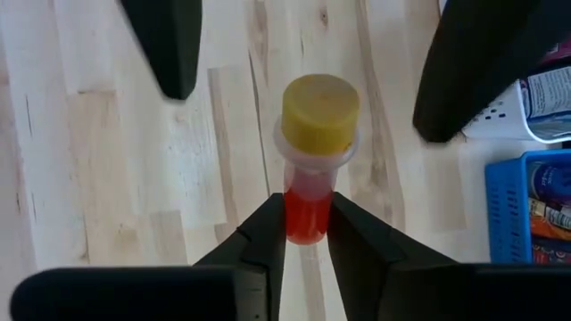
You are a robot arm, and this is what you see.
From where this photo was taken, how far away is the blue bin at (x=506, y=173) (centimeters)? Looks like 30 cm.
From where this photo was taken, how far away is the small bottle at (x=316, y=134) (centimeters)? Looks like 6 cm.
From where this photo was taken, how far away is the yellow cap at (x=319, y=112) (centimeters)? Looks like 6 cm.
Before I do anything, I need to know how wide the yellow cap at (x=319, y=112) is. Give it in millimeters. It measures about 15 mm.
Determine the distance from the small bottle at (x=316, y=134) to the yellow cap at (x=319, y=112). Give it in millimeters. I'd say 4 mm.
